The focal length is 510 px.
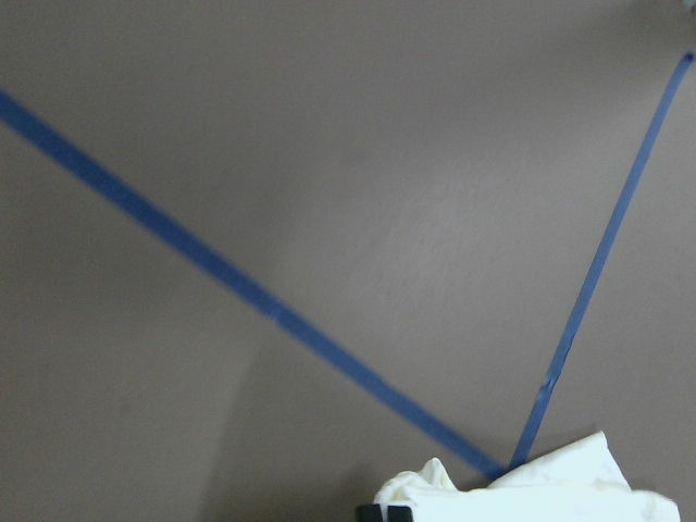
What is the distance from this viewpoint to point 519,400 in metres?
0.295

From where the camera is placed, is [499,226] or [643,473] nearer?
[499,226]

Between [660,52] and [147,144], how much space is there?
0.391 m

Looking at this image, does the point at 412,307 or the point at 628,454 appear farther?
the point at 628,454

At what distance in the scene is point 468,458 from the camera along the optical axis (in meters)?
0.275

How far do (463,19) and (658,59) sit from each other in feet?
0.613

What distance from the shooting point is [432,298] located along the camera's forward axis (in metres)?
0.280

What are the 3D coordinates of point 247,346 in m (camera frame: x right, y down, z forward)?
(-0.047, 0.038, 0.234)

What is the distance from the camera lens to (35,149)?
8.21 inches

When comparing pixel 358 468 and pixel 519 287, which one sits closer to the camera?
pixel 358 468

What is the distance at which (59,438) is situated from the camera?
19.9 centimetres

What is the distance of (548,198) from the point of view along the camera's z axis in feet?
1.075

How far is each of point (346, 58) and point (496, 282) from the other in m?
0.154

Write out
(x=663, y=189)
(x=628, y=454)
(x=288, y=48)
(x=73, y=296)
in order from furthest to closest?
(x=663, y=189)
(x=628, y=454)
(x=288, y=48)
(x=73, y=296)

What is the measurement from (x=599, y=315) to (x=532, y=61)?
0.573 ft

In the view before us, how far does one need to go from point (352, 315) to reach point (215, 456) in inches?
3.59

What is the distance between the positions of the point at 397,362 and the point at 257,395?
0.248 feet

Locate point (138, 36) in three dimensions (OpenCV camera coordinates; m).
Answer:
(-0.096, -0.105, 0.232)

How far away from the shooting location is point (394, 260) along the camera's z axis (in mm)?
273

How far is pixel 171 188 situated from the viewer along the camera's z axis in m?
0.229

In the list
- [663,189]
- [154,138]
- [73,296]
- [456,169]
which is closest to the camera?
[73,296]

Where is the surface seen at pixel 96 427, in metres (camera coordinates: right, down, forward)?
(-0.102, 0.067, 0.205)

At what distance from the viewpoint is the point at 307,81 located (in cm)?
26.5
